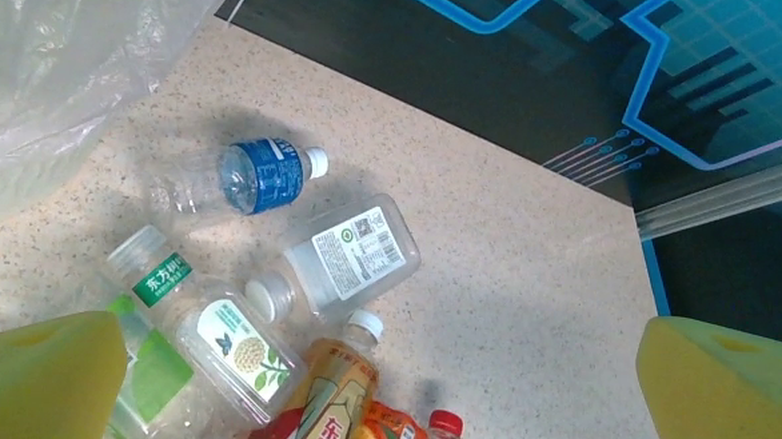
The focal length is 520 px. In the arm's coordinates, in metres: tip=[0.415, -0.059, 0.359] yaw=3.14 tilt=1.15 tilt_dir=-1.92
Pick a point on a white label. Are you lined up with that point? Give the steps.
White label: pixel (359, 251)
Spot straight below the gripper: (60, 430)
Offset right in the image ≈ 0.192 m
Offset up in the image ≈ 0.149 m
Image right, in the arm's axes = (cos(yaw), sin(yaw)) = (cos(3.14), sin(3.14)) = (-1.000, 0.002)
Image up, in the arm's axes = (-sin(yaw), cos(yaw)) = (-0.002, -1.000)
Move = offset right * image right + offset up * image up = 0.192 * (-1.000, 0.002) + 0.149 * (-0.002, -1.000) = (-0.192, -0.149) m
Target = tip + move = (0.415, -0.059) + (-0.192, -0.149) = (0.223, -0.208) m
Distance to move = sqrt((-0.192)^2 + (-0.149)^2) = 0.243 m
Lined up (within 0.02 m)? 0.243 >= 0.02, so no
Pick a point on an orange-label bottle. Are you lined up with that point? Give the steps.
Orange-label bottle: pixel (308, 436)
Spot straight below the gripper: (60, 430)
Offset right in the image ≈ 0.146 m
Offset up in the image ≈ 0.000 m
Image right, in the arm's axes = (cos(yaw), sin(yaw)) = (cos(3.14), sin(3.14)) = (-1.000, 0.002)
Image up, in the arm's axes = (-sin(yaw), cos(yaw)) = (-0.002, -1.000)
Move = offset right * image right + offset up * image up = 0.146 * (-1.000, 0.002) + 0.000 * (-0.002, -1.000) = (-0.146, 0.000) m
Target = tip + move = (0.415, -0.059) + (-0.146, 0.000) = (0.269, -0.059) m
Distance to move = sqrt((-0.146)^2 + 0.000^2) = 0.146 m
Lined up (within 0.02 m)? 0.146 >= 0.02, so no
